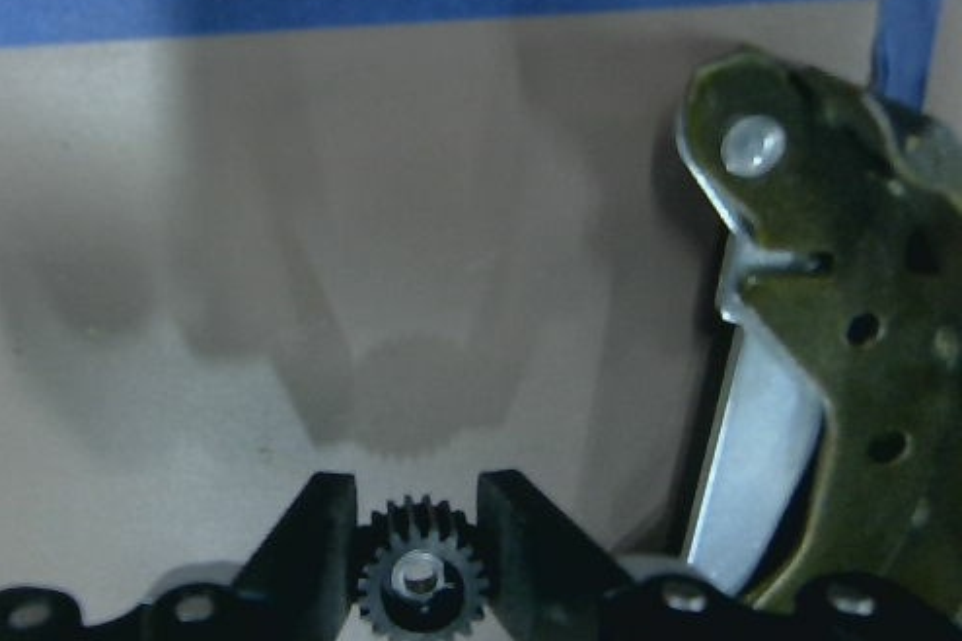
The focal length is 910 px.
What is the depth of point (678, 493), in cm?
18.9
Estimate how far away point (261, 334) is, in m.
0.167
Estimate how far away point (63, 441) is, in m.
0.173
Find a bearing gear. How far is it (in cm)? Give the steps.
Position in the image: (423, 583)
Endpoints: (368, 560), (488, 586)
Span in pixels = √((488 − 368)² + (586 − 560)²) = 123 px
Actual span ≈ 1.9 cm
Distance = focal length × actual span / span in pixels = 910 × 1.9 / 123 = 14.1 cm
